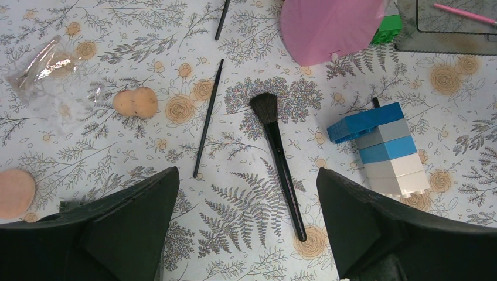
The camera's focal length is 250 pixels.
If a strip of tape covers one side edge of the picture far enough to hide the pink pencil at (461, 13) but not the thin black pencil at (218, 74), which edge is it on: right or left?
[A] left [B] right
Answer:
[B] right
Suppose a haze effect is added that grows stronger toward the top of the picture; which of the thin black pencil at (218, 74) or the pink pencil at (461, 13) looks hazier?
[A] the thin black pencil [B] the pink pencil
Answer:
[B] the pink pencil
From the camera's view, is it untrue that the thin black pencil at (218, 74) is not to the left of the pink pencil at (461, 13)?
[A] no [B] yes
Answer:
[B] yes
